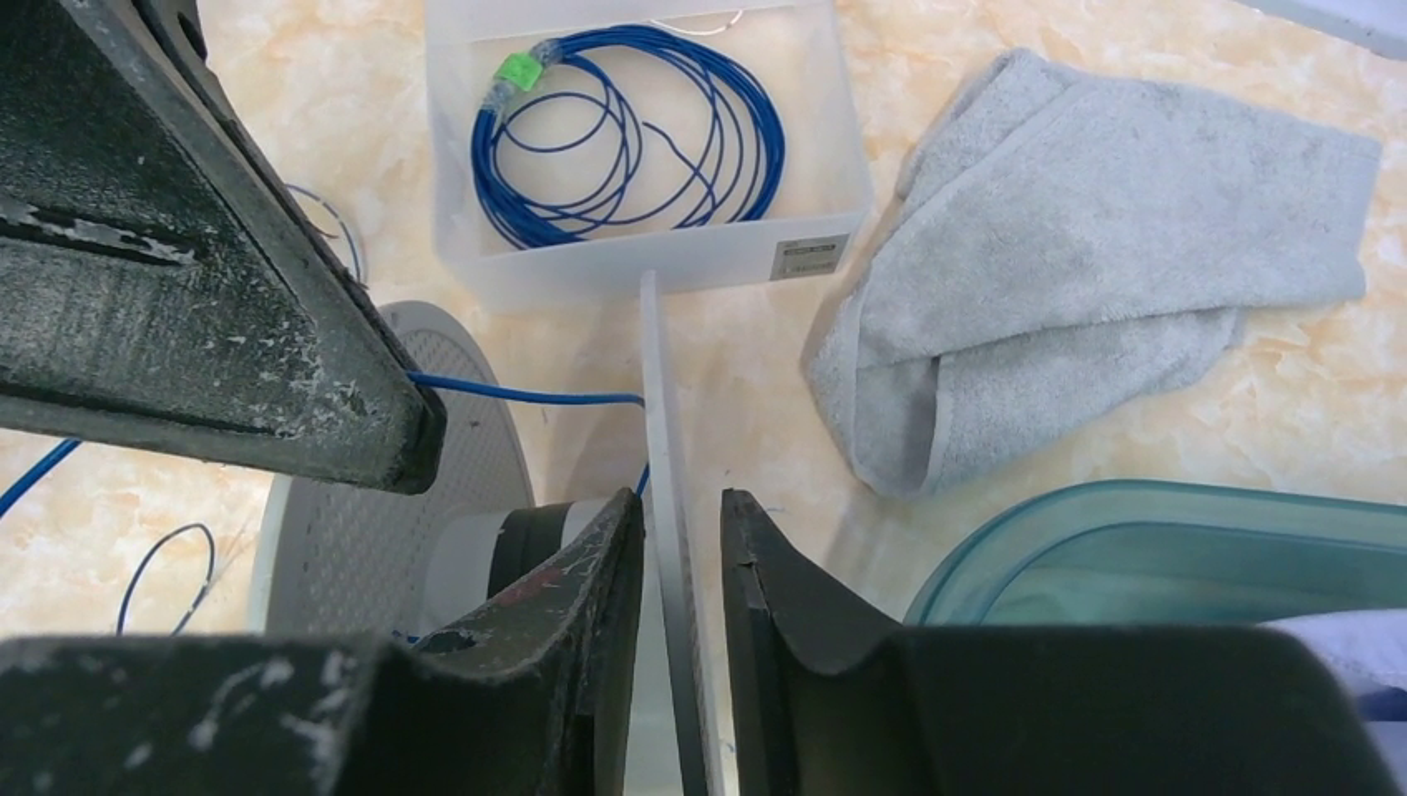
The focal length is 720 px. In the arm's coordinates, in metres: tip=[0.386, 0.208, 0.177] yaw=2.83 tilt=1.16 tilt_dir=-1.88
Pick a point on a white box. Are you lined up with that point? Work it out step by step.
White box: at (783, 40)
Going straight down, the gripper lands at: (693, 561)
Offset right in the image ~ 0.044 m
Offset up in the image ~ 0.254 m
Image right, in the arm's axes = (cos(yaw), sin(yaw)) = (cos(2.83), sin(2.83)) = (-0.952, 0.307)
Image up, in the arm's axes = (-sin(yaw), cos(yaw)) = (-0.307, -0.952)
Move = offset right * image right + offset up * image up = 0.044 * (-0.952, 0.307) + 0.254 * (-0.307, -0.952) = (-0.120, -0.228) m
Goal = tip + move = (0.386, 0.208) + (-0.120, -0.228) = (0.266, -0.020) m
Distance to move = sqrt((-0.120)**2 + (-0.228)**2) = 0.258 m
Lined up (within 0.02 m)? 0.258 >= 0.02, so no
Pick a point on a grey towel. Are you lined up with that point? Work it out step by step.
Grey towel: at (1130, 208)
Going straight down, the gripper lands at: (693, 561)
Offset right in the image ~ 0.179 m
Offset up in the image ~ 0.138 m
Image right, in the arm's axes = (cos(yaw), sin(yaw)) = (cos(2.83), sin(2.83)) = (-0.952, 0.307)
Image up, in the arm's axes = (-sin(yaw), cos(yaw)) = (-0.307, -0.952)
Move = offset right * image right + offset up * image up = 0.179 * (-0.952, 0.307) + 0.138 * (-0.307, -0.952) = (-0.213, -0.076) m
Goal = tip + move = (0.386, 0.208) + (-0.213, -0.076) = (0.173, 0.132) m
Distance to move = sqrt((-0.213)**2 + (-0.076)**2) = 0.226 m
Lined up (within 0.02 m)? 0.226 >= 0.02, so no
